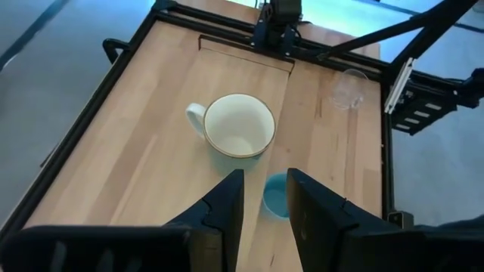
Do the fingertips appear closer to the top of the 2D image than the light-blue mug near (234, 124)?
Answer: no
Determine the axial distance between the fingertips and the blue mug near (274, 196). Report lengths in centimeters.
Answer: approx. 32.8 cm
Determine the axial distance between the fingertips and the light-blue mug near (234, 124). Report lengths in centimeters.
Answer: approx. 21.0 cm
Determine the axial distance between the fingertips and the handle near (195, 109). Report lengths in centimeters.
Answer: approx. 24.3 cm
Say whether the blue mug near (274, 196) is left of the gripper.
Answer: no
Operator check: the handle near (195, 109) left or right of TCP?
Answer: left
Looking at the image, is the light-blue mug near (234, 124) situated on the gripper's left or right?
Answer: left
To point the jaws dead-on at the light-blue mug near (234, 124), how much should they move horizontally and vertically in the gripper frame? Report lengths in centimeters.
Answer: 2.3 cm left, then 3.7 cm down
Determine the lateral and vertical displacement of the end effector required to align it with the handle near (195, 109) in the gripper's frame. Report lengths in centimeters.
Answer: 8.0 cm left, then 2.5 cm down
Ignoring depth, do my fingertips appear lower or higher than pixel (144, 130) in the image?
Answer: lower
